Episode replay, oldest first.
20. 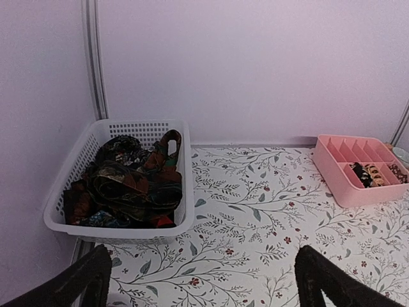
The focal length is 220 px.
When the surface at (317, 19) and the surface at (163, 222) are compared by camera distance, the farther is the surface at (317, 19).
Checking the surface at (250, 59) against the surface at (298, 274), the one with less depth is the surface at (298, 274).
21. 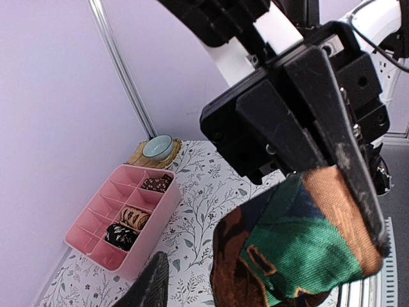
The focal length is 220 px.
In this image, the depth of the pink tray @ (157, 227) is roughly 19.7 in.
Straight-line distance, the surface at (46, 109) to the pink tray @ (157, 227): 17.9 in.
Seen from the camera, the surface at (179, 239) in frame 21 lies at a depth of 19.9 in.
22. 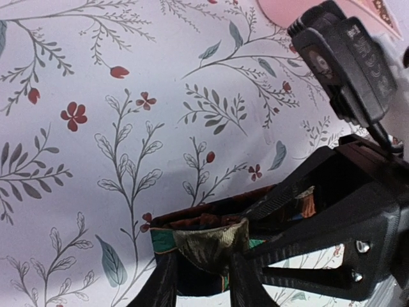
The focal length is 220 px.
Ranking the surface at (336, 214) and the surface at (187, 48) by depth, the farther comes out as the surface at (187, 48).
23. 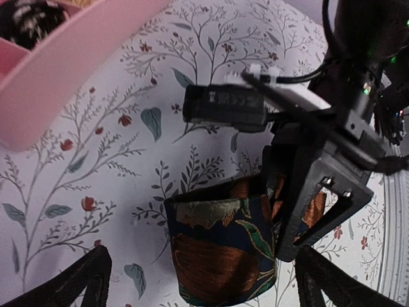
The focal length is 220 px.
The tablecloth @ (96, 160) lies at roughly 6.3 in from the camera.
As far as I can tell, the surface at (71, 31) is 4.4 in from the camera.
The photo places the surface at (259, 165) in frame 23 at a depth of 8.1 in.
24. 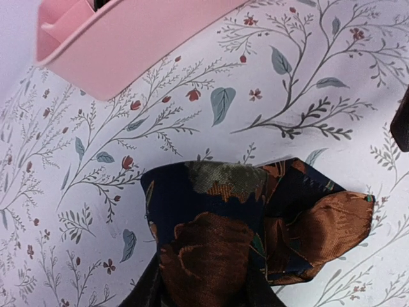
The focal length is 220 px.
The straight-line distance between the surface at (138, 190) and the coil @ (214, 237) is 4.3 in.
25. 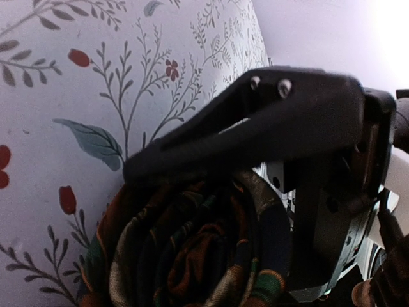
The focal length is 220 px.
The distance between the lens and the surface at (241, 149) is 2.4 in.
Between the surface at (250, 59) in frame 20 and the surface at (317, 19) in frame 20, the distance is 9.1 in.
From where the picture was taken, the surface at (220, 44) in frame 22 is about 6.3 in away.
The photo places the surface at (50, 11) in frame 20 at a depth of 10.7 in.
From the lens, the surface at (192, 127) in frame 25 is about 3.3 in away.
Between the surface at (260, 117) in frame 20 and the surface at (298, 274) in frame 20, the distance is 23.1 in.
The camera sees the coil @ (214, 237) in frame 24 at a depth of 2.6 in.
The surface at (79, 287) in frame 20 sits 2.5 in from the camera.
